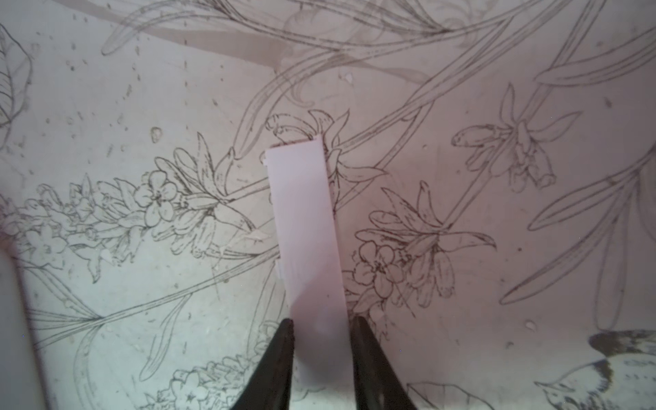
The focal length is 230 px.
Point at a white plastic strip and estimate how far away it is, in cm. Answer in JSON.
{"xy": [311, 271], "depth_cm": 9.9}
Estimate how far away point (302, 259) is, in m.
0.099
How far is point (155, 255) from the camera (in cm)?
10.5
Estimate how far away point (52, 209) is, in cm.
11.0
